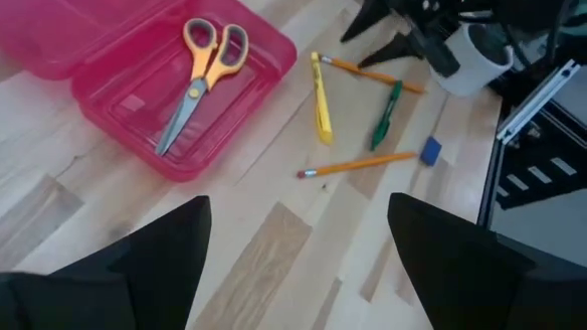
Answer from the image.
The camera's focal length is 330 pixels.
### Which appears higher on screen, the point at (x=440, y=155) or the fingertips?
the point at (x=440, y=155)

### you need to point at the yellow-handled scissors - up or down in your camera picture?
up

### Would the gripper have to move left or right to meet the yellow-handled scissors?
left

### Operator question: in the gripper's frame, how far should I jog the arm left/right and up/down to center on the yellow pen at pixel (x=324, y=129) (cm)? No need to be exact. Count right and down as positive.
5, 5

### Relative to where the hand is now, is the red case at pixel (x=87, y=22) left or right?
left

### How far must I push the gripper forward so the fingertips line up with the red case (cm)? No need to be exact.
26

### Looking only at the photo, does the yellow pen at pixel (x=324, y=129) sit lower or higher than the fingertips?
higher

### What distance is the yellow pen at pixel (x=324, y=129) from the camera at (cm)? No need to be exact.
39

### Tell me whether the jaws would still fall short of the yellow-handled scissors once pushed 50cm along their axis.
nope

